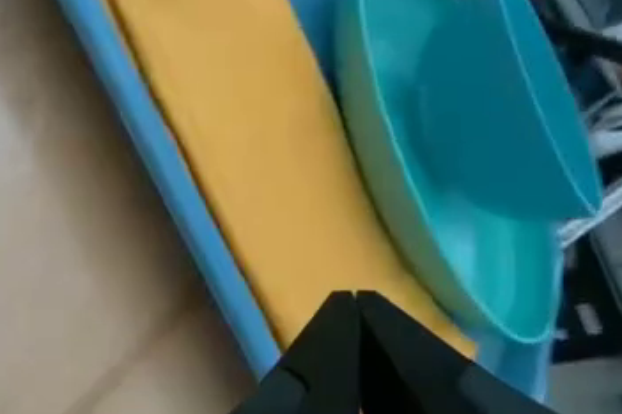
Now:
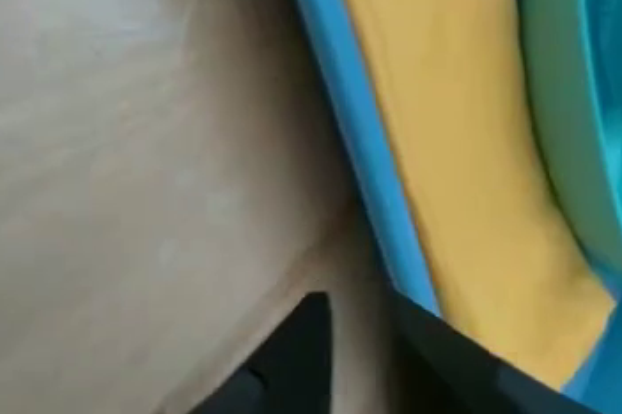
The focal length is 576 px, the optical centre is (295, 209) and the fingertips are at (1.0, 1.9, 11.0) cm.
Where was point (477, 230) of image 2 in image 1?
[323, 284]
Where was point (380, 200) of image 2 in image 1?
[213, 264]
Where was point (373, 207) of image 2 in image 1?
[208, 272]
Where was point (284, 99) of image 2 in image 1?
[128, 195]
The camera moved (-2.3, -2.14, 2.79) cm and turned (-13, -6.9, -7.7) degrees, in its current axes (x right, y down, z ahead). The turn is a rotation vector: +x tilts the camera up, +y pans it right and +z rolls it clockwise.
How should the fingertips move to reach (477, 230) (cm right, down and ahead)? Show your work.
Same point in image 1: (323, 284)
Lens distortion: small
With the camera's turn undone = (323, 284) rotated by (13, 6.9, 7.7) degrees = (391, 161)
Shift in x = 391 - 477 = -86 px
Pixels from centre = 391 - 295 = 96 px
Depth = (focal length * move right - pixels from centre * move ahead) / shift = (576 * (-2.3) - 96 * 2.79) / (-86) = (-1324.8 - 267.84) / (-86) = -1592.64 / (-86) = 18.5 cm
Right of the camera = (x - centre x) * depth / focal length = (477 - 295) * 18.5 / 576 = 5.8 cm
Down from the camera = (y - centre y) * depth / focal length = (230 - 209) * 18.5 / 576 = 0.7 cm
Offset = (right, down, depth) - fingertips = (5.8, 0.7, 18.5) - (1.0, 1.9, 11.0) = (4.8, -1.2, 7.5) cm
Would closing now pinch that exact spot? no
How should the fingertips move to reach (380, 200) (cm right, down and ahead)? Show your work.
Same point in image 1: (213, 264)
Lens distortion: small
With the camera's turn undone = (213, 264) rotated by (13, 6.9, 7.7) degrees = (285, 126)
Shift in x = 285 - 380 = -95 px
Pixels from centre = 285 - 295 = -10 px
Depth = (focal length * move right - pixels from centre * move ahead) / shift = (576 * (-2.3) - (-10) * 2.79) / (-95) = (-1324.8 - (-27.9)) / (-95) = -1296.9 / (-95) = 13.7 cm
Right of the camera = (x - centre x) * depth / focal length = (380 - 295) * 13.7 / 576 = 2.0 cm
Down from the camera = (y - centre y) * depth / focal length = (200 - 209) * 13.7 / 576 = -0.2 cm
Offset = (right, down, depth) - fingertips = (2.0, -0.2, 13.7) - (1.0, 1.9, 11.0) = (1.0, -2.1, 2.7) cm
Would closing now pinch that exact spot? no
